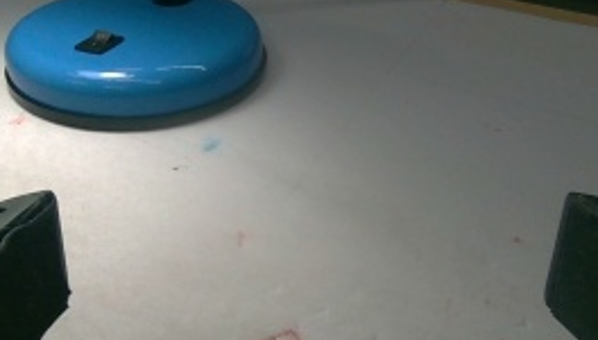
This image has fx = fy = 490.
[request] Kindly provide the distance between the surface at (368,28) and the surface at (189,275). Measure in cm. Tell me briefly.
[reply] roughly 24.5 centimetres
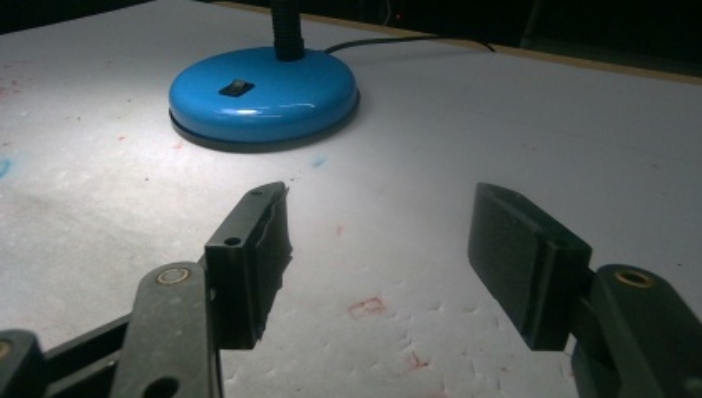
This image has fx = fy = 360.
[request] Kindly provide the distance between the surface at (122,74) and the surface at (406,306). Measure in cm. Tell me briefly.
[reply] roughly 33.6 centimetres
